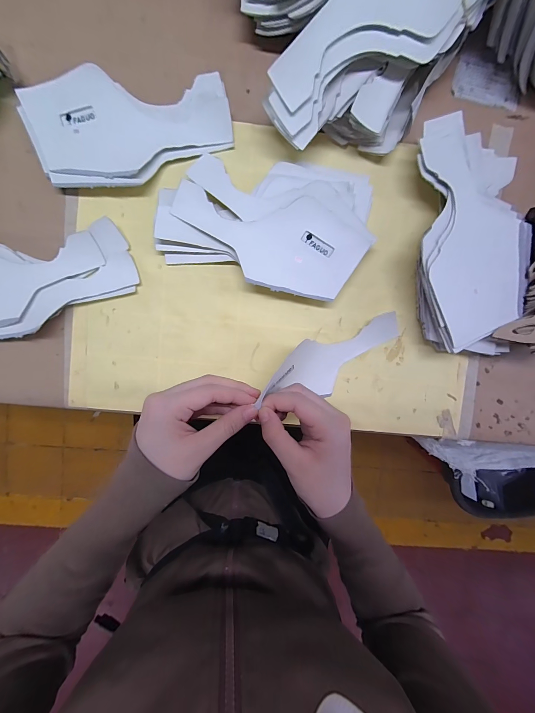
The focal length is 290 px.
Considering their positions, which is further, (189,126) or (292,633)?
(189,126)

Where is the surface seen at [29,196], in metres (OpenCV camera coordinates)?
(-0.249, -0.168, 0.308)

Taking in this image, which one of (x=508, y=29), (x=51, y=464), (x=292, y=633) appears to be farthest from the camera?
(x=51, y=464)

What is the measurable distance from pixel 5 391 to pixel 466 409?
1.693 ft

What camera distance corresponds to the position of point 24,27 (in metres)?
0.29

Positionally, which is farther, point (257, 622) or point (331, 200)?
point (331, 200)

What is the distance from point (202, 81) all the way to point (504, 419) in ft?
1.60

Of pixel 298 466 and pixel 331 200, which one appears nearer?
pixel 298 466

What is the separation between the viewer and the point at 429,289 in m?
0.28

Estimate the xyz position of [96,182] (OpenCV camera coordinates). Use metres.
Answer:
(-0.172, -0.175, 0.295)

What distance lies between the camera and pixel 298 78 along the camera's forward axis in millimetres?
252

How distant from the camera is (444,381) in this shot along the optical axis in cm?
33.9

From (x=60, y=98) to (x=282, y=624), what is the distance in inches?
20.39

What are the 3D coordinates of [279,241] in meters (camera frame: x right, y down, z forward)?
(0.012, -0.115, 0.295)

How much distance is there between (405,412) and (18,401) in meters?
0.43

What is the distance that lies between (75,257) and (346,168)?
30.3 centimetres

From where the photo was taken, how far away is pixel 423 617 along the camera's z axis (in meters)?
0.32

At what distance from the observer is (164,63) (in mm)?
302

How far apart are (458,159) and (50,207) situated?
416 millimetres

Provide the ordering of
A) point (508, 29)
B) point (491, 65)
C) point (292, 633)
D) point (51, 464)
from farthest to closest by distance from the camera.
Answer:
point (51, 464) → point (491, 65) → point (508, 29) → point (292, 633)

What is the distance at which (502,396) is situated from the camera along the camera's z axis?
34.1 cm

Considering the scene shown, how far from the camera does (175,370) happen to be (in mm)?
327

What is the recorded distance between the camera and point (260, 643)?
0.710 feet
